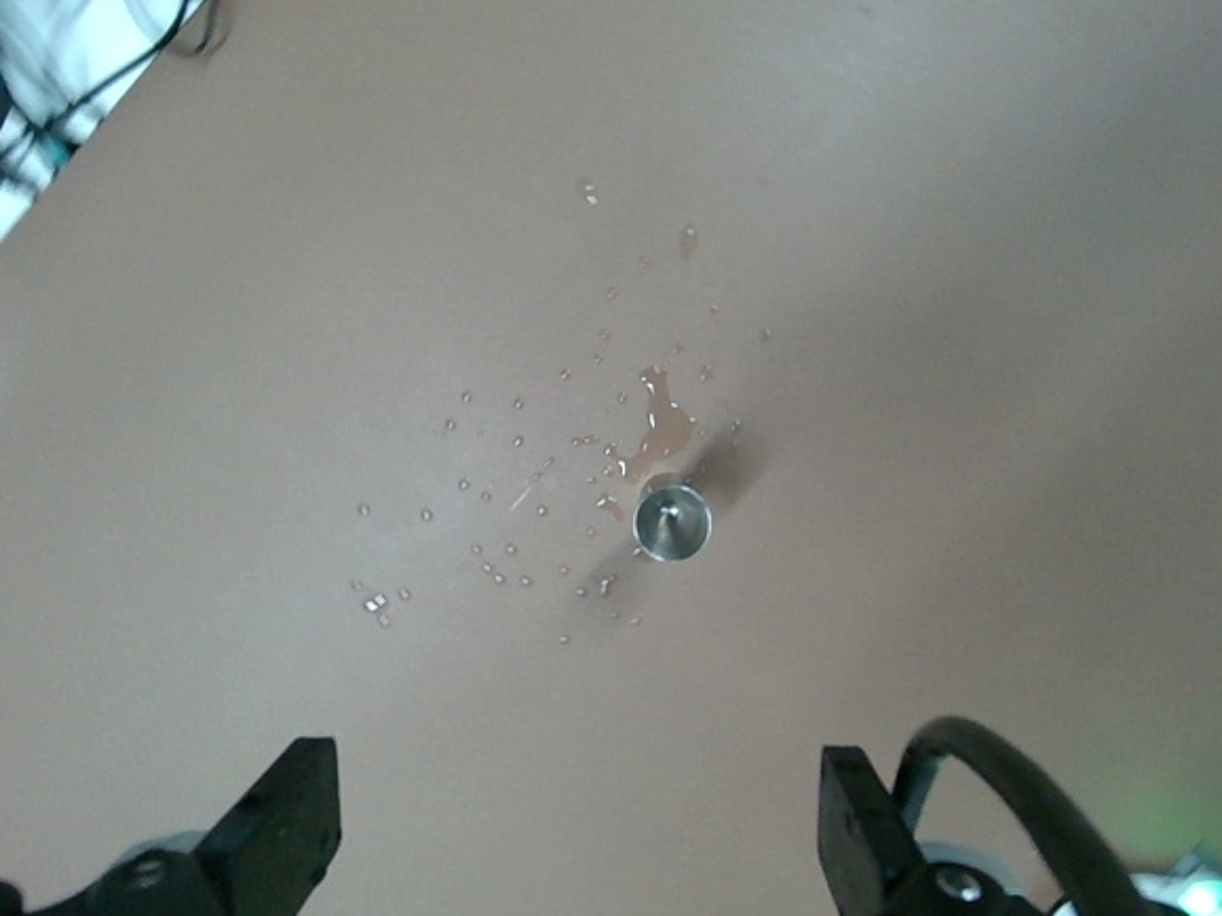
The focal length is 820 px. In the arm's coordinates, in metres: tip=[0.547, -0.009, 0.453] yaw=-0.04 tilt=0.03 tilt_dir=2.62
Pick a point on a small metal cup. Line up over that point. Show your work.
Small metal cup: at (674, 520)
Going straight down, the gripper lands at: (635, 512)
Gap right in the image: about 0.028 m
Gap up in the image: about 0.007 m
Image right, in the arm's axes = (cos(yaw), sin(yaw)) = (cos(-0.04), sin(-0.04)) = (0.999, -0.040)
Image up, in the arm's axes = (-sin(yaw), cos(yaw)) = (0.040, 0.999)
Move = gap right * image right + gap up * image up = 0.028 * (0.999, -0.040) + 0.007 * (0.040, 0.999) = (0.028, 0.006) m
Goal = tip + move = (0.547, -0.009) + (0.028, 0.006) = (0.575, -0.003) m
Distance to move = sqrt(0.028^2 + 0.006^2) = 0.029 m
Lined up before moving (within 0.02 m)? 0.029 >= 0.02, so no
